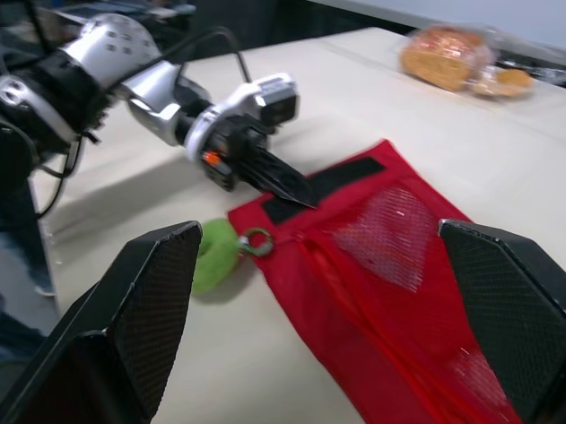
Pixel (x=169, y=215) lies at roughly 33 centimetres from the camera.
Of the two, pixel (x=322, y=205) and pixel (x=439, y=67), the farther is pixel (x=439, y=67).
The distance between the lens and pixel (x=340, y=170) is 32 centimetres.
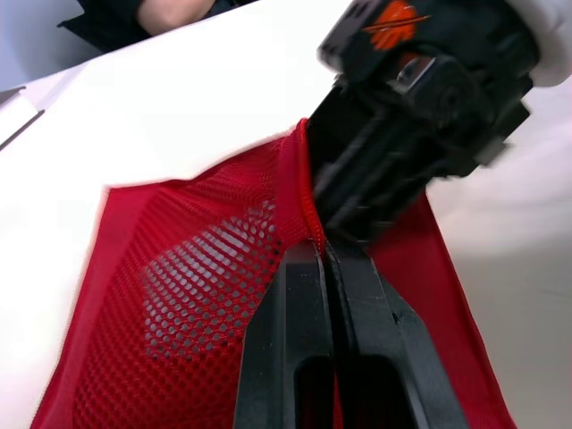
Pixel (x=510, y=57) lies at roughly 9 centimetres from the camera.
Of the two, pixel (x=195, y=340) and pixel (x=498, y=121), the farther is pixel (x=195, y=340).
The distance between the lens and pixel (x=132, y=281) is 16 centimetres.
